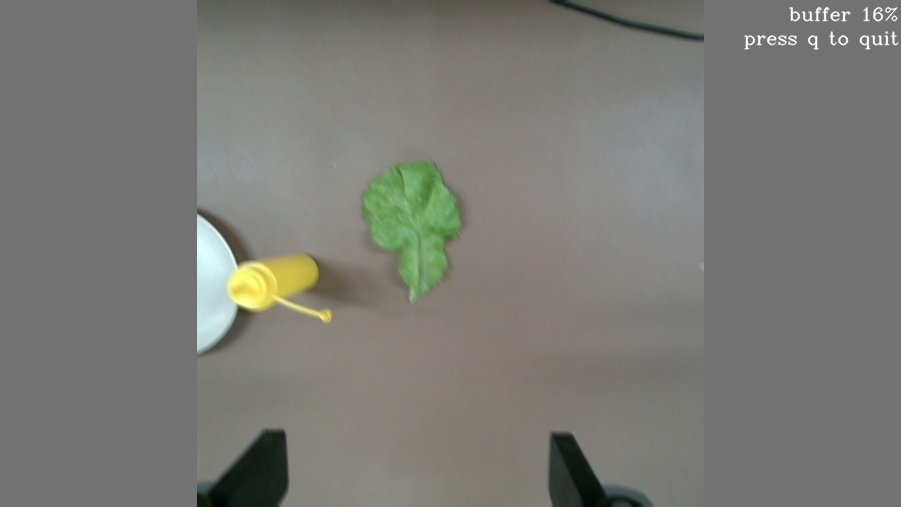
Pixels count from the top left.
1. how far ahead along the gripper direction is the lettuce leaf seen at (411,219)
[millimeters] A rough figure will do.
404mm
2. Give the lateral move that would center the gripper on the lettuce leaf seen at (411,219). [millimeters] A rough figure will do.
Left: 34mm
